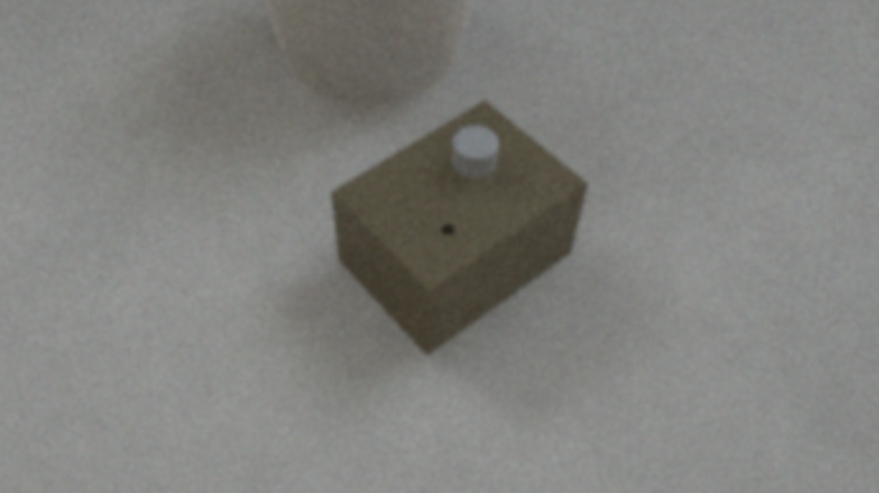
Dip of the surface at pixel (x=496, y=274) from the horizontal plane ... 90°
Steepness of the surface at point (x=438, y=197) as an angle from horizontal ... 0°
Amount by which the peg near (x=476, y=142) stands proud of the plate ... 0.9 cm
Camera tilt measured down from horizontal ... 54°
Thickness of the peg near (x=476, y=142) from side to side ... 1.3 cm
